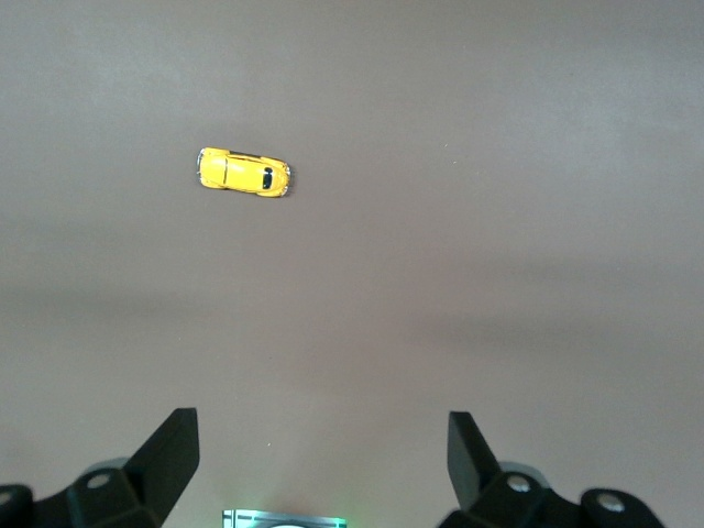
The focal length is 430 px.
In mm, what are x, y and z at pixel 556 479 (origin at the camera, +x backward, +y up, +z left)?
(-648, -328, -309)

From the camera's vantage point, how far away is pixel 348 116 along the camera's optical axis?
0.51m

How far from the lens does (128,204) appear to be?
542 millimetres

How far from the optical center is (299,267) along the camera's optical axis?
563 mm

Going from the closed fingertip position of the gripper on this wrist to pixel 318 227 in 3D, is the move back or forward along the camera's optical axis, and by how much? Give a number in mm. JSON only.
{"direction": "forward", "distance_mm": 385}

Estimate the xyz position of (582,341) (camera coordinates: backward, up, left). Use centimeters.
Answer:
(-58.7, -10.5, -31.6)

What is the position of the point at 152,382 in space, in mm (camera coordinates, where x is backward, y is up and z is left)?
(-609, -168, 292)

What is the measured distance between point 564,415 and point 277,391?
0.42m

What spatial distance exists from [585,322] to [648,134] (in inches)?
9.87

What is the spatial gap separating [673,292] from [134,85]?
2.425 ft

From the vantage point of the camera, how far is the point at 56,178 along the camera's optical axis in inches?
21.03

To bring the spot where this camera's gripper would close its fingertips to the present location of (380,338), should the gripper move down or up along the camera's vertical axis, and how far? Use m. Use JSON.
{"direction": "down", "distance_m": 0.040}

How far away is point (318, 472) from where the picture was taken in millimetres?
648

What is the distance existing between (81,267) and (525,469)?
0.70 meters

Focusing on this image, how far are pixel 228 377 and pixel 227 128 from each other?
13.42 inches

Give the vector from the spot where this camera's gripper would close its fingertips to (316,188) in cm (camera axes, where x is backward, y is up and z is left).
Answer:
(-37.2, 15.7, 3.8)

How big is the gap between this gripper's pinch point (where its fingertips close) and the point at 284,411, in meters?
0.49

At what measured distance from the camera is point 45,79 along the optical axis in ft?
1.65

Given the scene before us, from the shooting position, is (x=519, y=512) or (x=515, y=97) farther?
(x=515, y=97)

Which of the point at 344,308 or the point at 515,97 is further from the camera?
the point at 344,308

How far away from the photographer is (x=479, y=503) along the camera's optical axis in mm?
100

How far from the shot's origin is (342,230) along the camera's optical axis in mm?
549

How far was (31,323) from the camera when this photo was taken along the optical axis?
0.59 metres

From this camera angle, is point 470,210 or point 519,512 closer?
point 519,512

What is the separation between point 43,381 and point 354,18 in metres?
0.65
